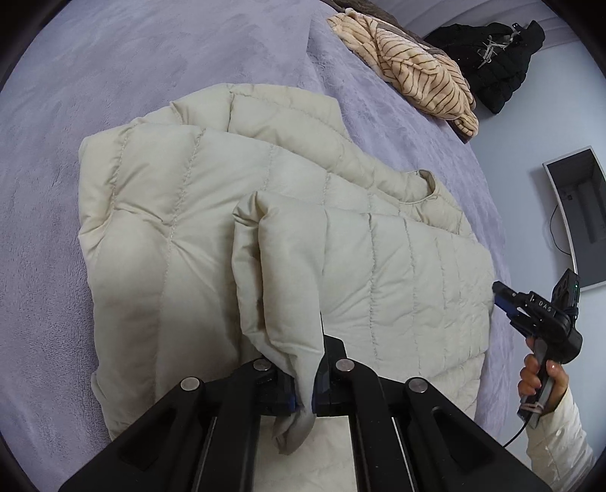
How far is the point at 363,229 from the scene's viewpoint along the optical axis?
0.470 ft

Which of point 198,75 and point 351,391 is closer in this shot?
point 351,391

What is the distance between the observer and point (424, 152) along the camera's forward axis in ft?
1.049

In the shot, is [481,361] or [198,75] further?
[481,361]

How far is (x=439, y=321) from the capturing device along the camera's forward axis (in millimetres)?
177

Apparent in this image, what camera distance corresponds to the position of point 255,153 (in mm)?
127

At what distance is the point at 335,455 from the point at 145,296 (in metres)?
0.139

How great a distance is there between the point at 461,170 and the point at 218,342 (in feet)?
1.828

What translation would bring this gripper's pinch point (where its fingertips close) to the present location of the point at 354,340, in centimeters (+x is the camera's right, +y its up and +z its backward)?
(3.0, -1.5, -0.2)

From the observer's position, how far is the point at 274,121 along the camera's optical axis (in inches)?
5.26

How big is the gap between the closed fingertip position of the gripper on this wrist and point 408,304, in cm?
8.2

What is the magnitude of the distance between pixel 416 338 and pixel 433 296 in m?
0.040

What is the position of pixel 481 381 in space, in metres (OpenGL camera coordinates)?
(0.316, -0.222, -0.285)

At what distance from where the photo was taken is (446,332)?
0.596ft

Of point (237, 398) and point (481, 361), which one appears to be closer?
point (237, 398)

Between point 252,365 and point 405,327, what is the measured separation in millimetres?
121

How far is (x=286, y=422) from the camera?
76 mm

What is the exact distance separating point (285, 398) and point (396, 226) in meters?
0.132

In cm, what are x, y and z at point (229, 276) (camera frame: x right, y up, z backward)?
(-3.7, -0.9, -10.8)

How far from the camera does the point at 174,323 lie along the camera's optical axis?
9.0 centimetres

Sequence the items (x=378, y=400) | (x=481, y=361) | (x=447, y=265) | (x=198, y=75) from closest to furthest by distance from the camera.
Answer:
1. (x=378, y=400)
2. (x=198, y=75)
3. (x=447, y=265)
4. (x=481, y=361)

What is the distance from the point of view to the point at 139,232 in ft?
0.280

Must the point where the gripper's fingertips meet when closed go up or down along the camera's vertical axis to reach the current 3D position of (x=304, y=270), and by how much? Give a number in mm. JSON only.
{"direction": "up", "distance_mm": 30}

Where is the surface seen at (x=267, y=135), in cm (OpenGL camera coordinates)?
(-2.4, 7.7, -13.2)

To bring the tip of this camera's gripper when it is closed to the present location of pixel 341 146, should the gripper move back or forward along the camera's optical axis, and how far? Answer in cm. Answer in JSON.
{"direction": "forward", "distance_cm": 3.4}

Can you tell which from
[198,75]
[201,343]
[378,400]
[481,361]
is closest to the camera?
[378,400]

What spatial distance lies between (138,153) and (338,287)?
0.132m
